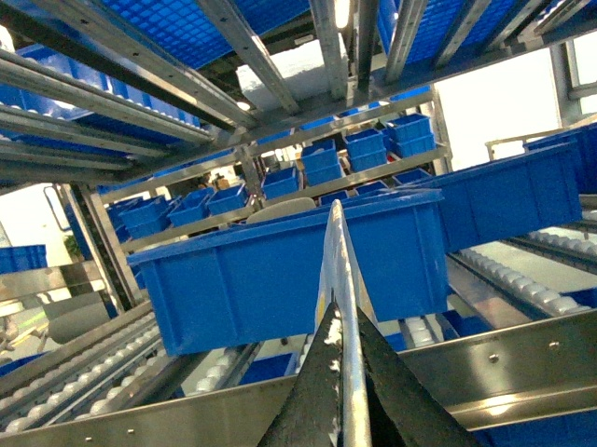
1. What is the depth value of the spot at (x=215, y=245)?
Estimated at 0.544 m.
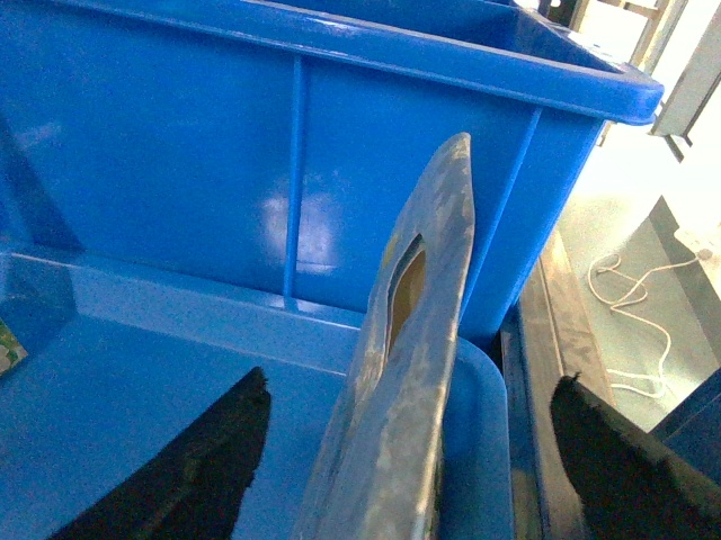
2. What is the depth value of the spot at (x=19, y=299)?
Estimated at 0.268 m.
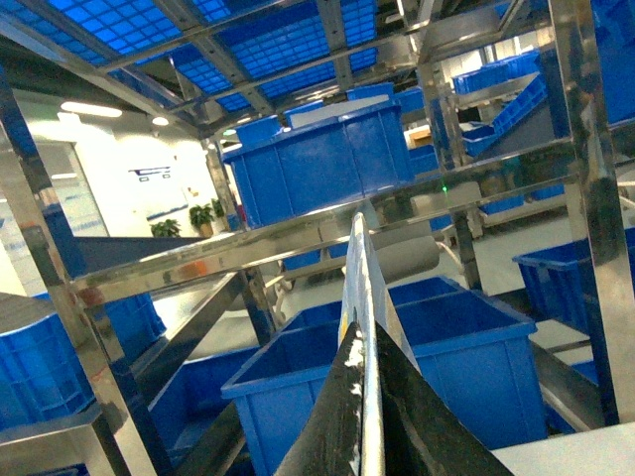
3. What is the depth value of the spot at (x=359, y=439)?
Estimated at 0.063 m.
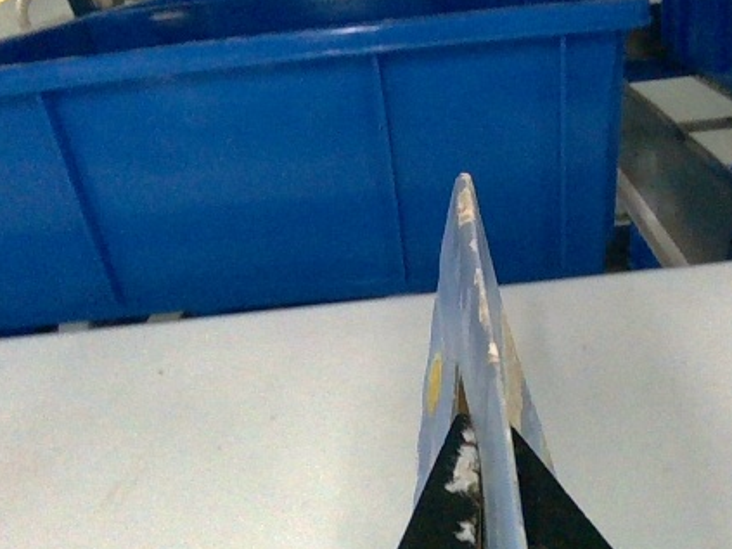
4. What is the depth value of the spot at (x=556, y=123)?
Estimated at 0.390 m.
